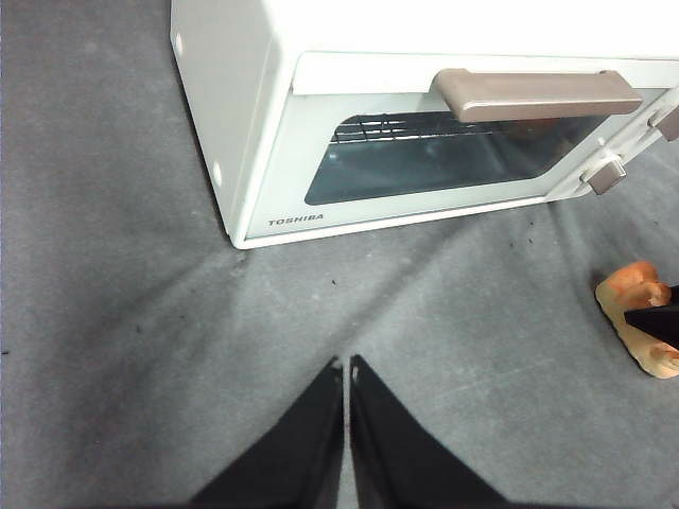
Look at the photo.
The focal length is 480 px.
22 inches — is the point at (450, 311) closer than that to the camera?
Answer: Yes.
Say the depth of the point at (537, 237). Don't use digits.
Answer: Nineteen inches.
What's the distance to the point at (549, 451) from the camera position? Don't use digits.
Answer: Fifteen inches.
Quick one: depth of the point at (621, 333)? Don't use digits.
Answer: Eighteen inches.
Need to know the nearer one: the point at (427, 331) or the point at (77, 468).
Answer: The point at (77, 468).
